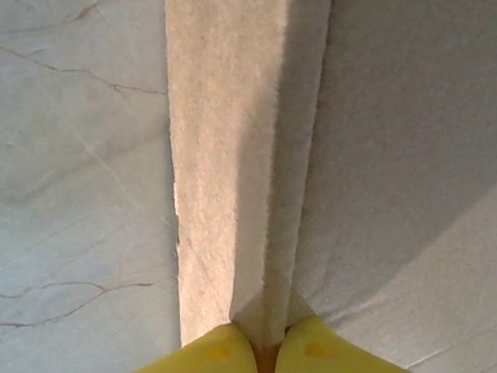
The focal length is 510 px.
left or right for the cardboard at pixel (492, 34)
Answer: right
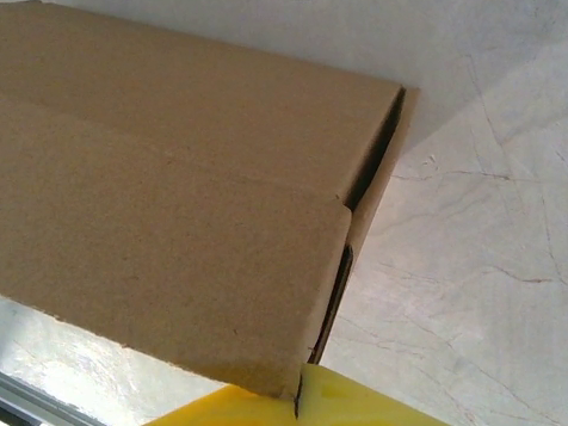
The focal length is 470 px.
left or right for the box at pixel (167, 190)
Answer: left
